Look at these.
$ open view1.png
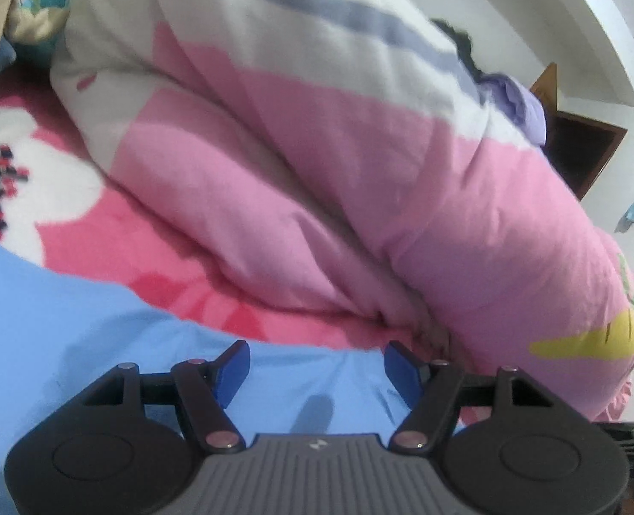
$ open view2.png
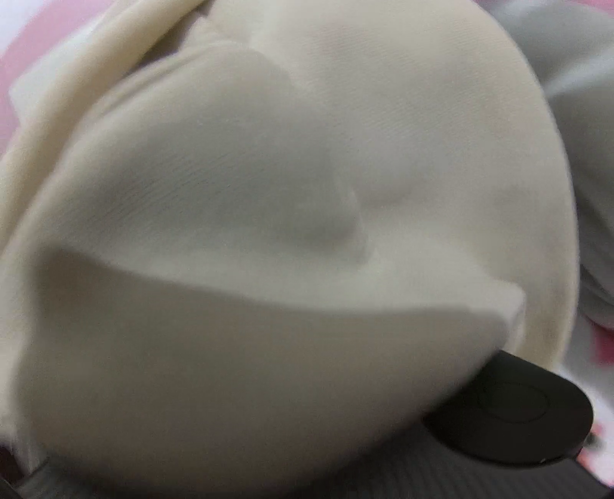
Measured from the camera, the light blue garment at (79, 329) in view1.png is 105 millimetres away.
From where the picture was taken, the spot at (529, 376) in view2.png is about 50 millimetres away.
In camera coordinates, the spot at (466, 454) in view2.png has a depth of 35 millimetres.
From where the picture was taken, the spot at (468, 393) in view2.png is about 52 millimetres away.
